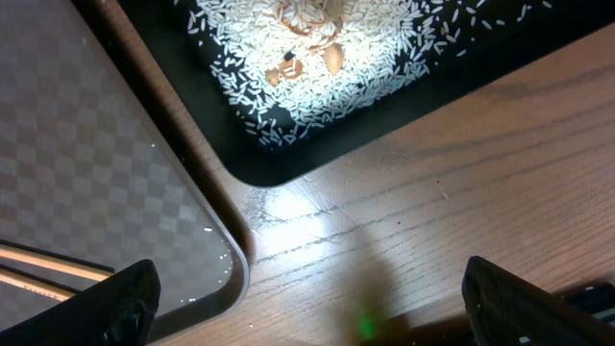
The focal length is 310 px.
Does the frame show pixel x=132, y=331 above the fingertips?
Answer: no
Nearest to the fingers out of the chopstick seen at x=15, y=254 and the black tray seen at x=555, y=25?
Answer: the black tray
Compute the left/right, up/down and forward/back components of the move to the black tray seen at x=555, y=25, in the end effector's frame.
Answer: right: 13.8 cm; up: 7.4 cm; forward: 11.8 cm
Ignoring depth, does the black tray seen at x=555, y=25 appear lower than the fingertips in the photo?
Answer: no
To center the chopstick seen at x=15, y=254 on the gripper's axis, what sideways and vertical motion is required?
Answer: left: 22.0 cm; down: 8.4 cm
